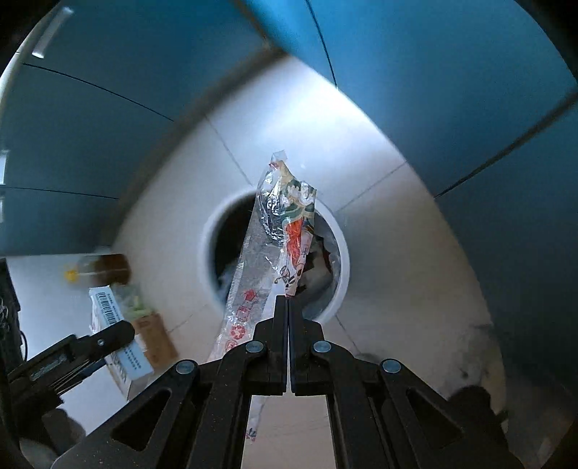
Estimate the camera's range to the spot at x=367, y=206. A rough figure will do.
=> 51 cm.
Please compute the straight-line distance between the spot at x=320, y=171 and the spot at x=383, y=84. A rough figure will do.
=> 31 cm.
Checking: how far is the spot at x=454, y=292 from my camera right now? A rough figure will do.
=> 44 cm.
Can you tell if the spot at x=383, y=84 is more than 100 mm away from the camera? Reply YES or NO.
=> YES.
